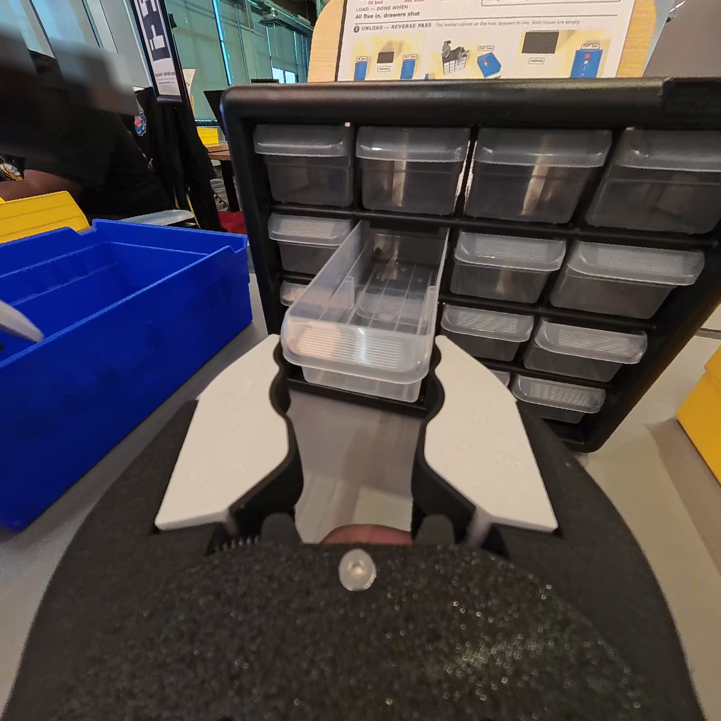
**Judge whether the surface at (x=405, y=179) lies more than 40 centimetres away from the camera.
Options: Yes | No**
No

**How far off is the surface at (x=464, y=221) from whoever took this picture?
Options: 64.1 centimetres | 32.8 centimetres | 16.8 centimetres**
16.8 centimetres

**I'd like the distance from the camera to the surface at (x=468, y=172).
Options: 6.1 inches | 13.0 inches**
6.1 inches

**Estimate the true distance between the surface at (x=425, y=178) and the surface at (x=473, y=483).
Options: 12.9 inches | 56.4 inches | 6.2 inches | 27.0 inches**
6.2 inches

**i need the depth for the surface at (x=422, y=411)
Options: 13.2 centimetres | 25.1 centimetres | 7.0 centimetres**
25.1 centimetres

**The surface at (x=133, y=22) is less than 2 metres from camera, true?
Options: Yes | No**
No

